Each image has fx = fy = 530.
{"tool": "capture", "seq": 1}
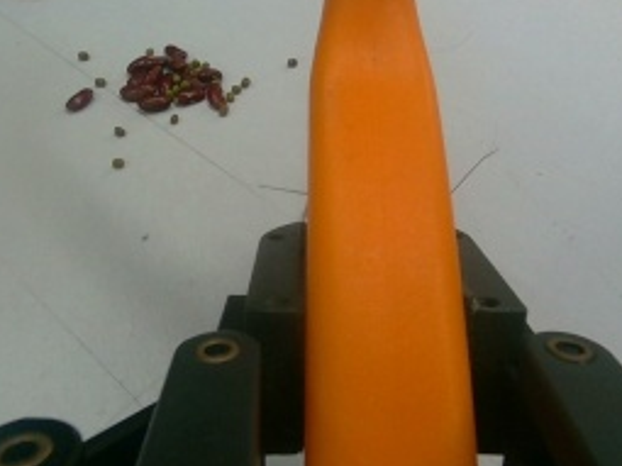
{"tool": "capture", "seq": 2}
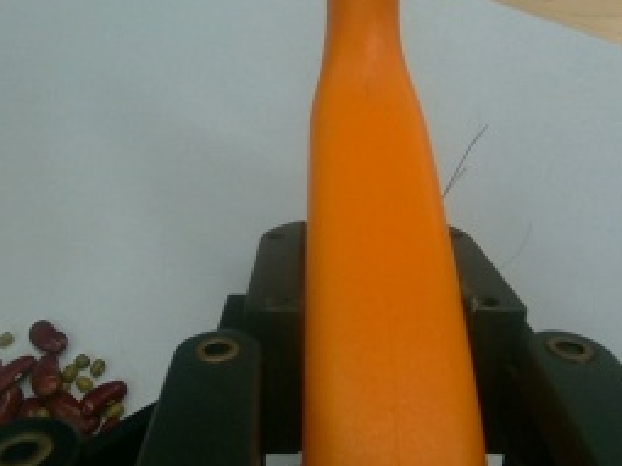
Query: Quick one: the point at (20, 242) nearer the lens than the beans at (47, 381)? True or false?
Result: false
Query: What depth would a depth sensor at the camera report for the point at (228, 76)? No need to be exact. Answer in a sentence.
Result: The point at (228, 76) sits about 10 inches away.
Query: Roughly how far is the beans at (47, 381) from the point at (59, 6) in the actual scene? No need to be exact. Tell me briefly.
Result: Straight line: 8 inches.
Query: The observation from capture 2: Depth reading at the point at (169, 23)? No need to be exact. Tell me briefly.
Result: 10 inches from the camera.
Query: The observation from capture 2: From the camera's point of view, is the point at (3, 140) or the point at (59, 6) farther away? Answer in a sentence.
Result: The point at (59, 6) is further away.
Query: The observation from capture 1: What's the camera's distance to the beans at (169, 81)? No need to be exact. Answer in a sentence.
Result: I'd say 11 inches.
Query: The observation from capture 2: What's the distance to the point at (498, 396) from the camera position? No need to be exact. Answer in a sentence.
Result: It's 3 inches away.
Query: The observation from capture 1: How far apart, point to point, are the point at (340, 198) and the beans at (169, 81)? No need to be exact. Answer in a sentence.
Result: That's roughly 8 inches.
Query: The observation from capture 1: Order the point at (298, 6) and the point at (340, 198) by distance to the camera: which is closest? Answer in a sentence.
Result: It looks like the point at (340, 198) is nearer.
